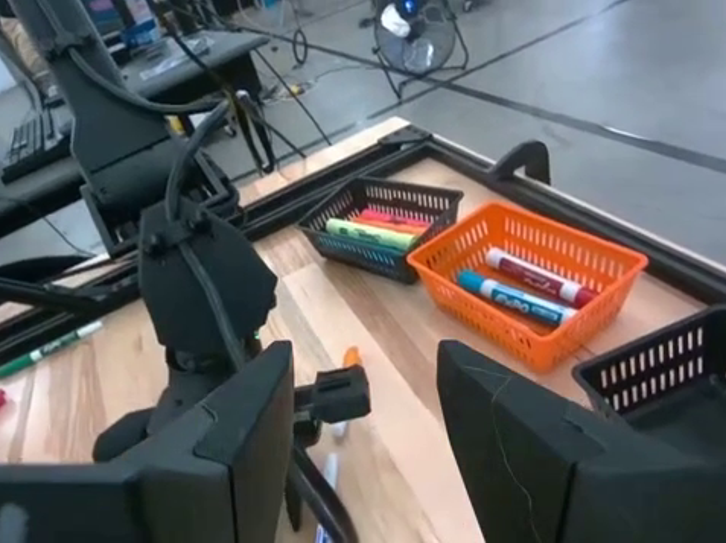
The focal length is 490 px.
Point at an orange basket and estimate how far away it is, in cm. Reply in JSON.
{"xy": [585, 259], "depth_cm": 40.2}
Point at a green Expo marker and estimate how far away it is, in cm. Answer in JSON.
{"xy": [75, 336], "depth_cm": 60.3}
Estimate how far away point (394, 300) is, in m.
0.490
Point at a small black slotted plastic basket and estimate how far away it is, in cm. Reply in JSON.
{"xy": [416, 201], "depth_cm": 55.0}
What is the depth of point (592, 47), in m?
2.961
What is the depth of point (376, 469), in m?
0.355
